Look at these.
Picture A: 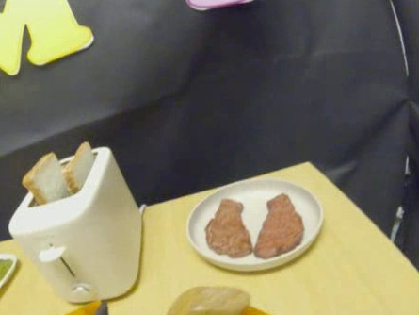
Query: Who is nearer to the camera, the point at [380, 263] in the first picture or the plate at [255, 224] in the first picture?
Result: the point at [380, 263] in the first picture
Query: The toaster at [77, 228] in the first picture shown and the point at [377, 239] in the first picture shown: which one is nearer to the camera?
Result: the toaster at [77, 228] in the first picture shown
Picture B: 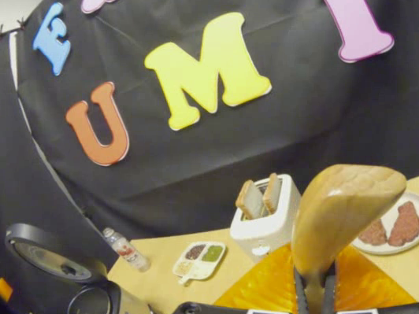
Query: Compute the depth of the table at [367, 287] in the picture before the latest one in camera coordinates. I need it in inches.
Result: 11.8 in
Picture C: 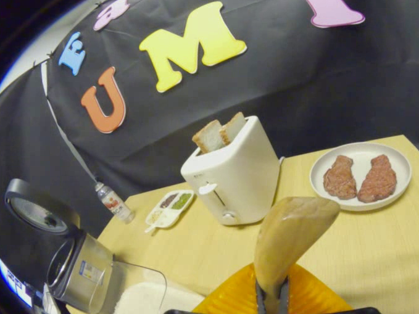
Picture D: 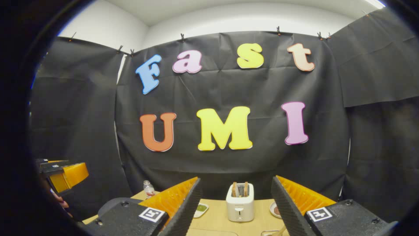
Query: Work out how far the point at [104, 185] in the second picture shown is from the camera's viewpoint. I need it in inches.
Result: 41.5 in
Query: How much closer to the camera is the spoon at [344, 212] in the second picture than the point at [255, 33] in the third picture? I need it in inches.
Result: 16.4 in
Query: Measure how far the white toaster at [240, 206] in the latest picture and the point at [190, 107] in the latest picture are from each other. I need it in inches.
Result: 30.7 in
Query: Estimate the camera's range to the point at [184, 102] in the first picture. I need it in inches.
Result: 25.8 in
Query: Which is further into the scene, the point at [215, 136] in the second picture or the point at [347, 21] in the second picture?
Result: the point at [215, 136] in the second picture
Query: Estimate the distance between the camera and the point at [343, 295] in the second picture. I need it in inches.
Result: 3.0 in
